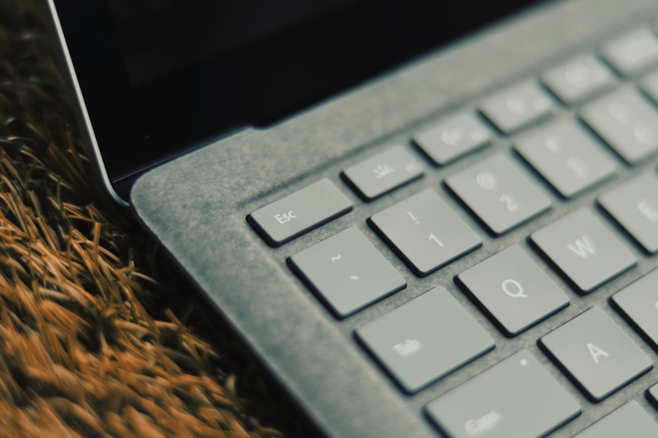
**Would you mind estimating how wide the gray keyboard key seen at (425,339) is? Reply in plain English.**
The estimated width of the gray keyboard key seen at (425,339) is 21 millimeters.

**How wide does the letter w key seen at (584,249) measure? Reply in plain English.**
Side to side, the width of the letter w key seen at (584,249) is about 18 millimeters.

